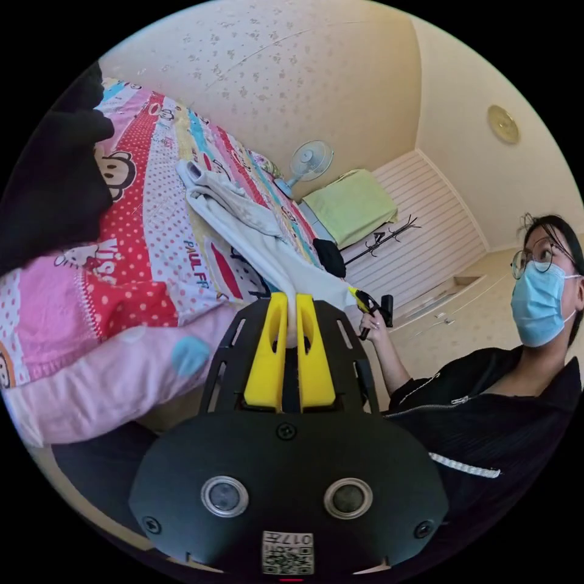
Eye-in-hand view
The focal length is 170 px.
So which is further, the spot at pixel (190, 247) or the spot at pixel (412, 198)?
the spot at pixel (412, 198)
State how much farther from the camera the spot at pixel (324, 182) is than the spot at pixel (225, 385). Answer in feet.
about 7 ft
Camera distance of the spot at pixel (427, 250), in feet?
about 7 ft
Which is the more distant of the spot at pixel (171, 338) and the spot at pixel (343, 199)?
the spot at pixel (343, 199)
Estimate, in the real 3D scene, the distance from the spot at pixel (324, 182) to the spot at pixel (171, 338). Answer in feet.
about 9 ft
If you stretched a string from the spot at pixel (343, 199) straight to the spot at pixel (190, 247), how long would it be, in feet?
about 8 ft
